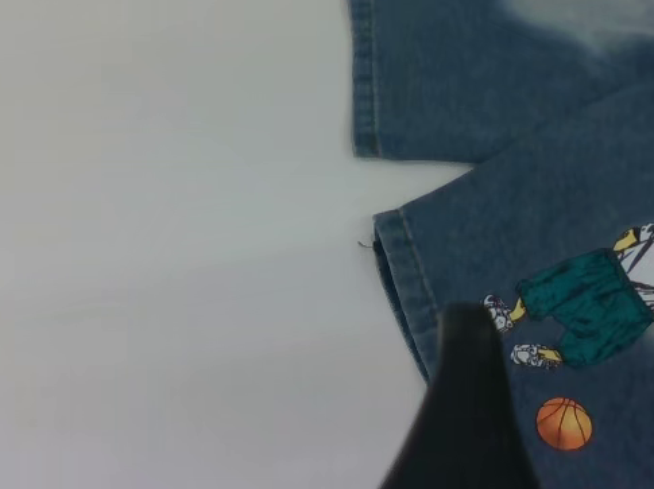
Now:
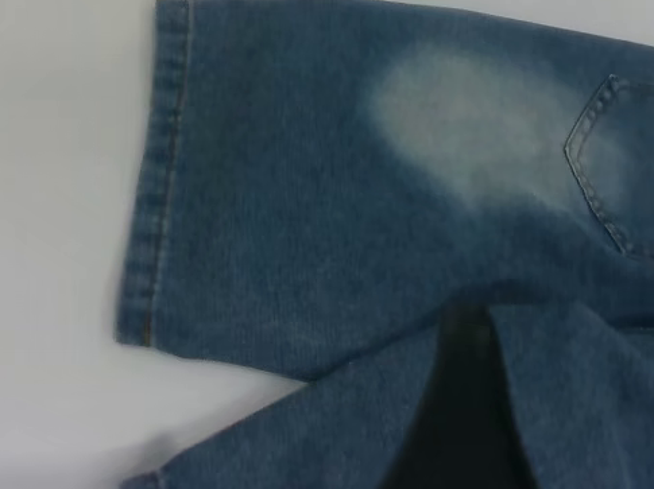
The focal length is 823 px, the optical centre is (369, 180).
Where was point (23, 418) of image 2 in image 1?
[303, 204]
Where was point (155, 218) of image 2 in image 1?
[367, 87]
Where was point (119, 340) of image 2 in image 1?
[356, 151]
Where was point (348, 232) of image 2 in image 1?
[503, 72]
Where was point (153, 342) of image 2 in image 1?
[379, 148]
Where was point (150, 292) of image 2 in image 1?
[372, 123]
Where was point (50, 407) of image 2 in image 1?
[319, 197]
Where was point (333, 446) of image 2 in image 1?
[518, 188]
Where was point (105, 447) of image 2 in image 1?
[359, 217]
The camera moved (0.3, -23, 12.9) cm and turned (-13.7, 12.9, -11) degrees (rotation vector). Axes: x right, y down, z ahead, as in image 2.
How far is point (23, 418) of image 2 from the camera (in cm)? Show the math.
Match in image 1: (303, 204)
Lens distortion: small
Corrected for the turn = (303, 204) rotated by (13.7, -12.9, 11) degrees = (122, -31)
Parallax in y = -31 - 418 = -449 px
Pixels from centre = -31 - 180 = -211 px
Depth = (focal length · move down - pixels from centre · move ahead) / parallax = (823 · (-23) - (-211) · 12.9) / (-449) = (-18929 - (-2721.9)) / (-449) = -16207.1 / (-449) = 36.1 cm
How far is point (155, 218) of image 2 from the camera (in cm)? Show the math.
Match in image 1: (367, 87)
Lens distortion: small
Corrected for the turn = (367, 87) rotated by (13.7, -12.9, 11) degrees = (213, -144)
Parallax in y = -144 - 218 = -362 px
Pixels from centre = -144 - 180 = -324 px
Depth = (focal length · move down - pixels from centre · move ahead) / parallax = (823 · (-23) - (-324) · 12.9) / (-362) = (-18929 - (-4179.6)) / (-362) = -14749.4 / (-362) = 40.7 cm
